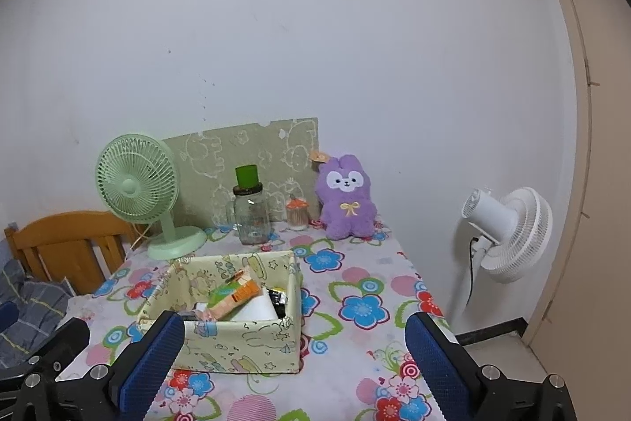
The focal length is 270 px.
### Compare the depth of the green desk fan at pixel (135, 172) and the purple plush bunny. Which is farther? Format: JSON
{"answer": "purple plush bunny"}

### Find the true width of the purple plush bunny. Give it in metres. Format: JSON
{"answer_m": 0.119}

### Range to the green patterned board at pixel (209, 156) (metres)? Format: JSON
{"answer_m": 0.711}

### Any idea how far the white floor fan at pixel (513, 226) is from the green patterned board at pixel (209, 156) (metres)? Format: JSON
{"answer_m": 0.866}

